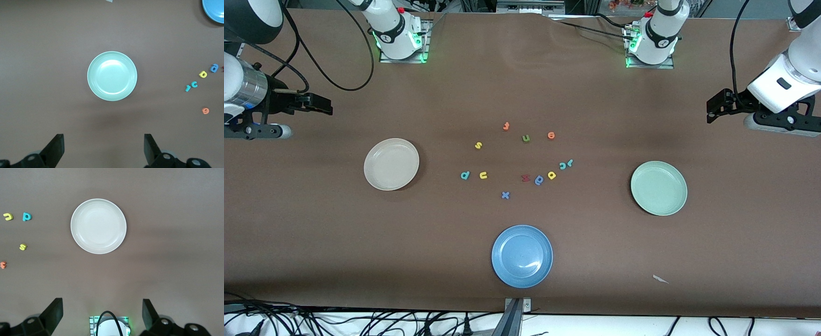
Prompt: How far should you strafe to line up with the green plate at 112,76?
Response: 0.6cm right

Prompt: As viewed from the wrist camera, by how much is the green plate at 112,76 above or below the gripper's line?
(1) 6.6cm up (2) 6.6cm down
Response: 1

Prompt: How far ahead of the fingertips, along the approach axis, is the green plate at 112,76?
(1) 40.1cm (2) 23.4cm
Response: 1

